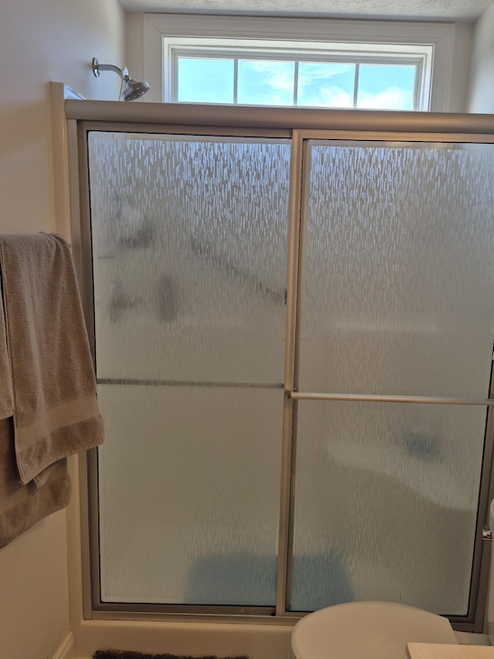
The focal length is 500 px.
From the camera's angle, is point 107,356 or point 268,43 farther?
point 268,43

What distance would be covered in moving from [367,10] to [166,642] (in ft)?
8.11

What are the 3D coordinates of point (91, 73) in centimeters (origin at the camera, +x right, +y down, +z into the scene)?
(-53, -87, 171)

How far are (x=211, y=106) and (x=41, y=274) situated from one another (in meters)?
0.69

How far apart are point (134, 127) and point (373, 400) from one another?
1134 mm

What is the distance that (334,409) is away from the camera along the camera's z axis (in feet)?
5.40

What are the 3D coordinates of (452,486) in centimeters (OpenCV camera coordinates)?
(71, 54, 169)

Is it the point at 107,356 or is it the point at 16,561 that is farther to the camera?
the point at 107,356

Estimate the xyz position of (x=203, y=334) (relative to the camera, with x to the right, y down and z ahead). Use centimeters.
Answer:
(-14, 2, 162)

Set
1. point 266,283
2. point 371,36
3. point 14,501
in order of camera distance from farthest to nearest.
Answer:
point 371,36
point 266,283
point 14,501

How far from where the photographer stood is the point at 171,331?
5.33 feet

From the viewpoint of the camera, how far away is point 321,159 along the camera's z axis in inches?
59.6

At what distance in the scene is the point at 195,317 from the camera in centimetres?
162

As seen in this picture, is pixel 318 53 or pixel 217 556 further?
pixel 318 53

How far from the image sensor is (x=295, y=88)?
2193 mm

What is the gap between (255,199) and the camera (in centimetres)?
155

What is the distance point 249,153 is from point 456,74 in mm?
1134

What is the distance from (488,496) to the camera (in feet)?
5.47

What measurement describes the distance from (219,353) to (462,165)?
964 mm

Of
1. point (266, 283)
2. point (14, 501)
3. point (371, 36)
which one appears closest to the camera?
point (14, 501)

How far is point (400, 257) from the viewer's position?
1.55 metres

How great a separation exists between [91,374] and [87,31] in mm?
1119

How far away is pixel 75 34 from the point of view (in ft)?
5.10
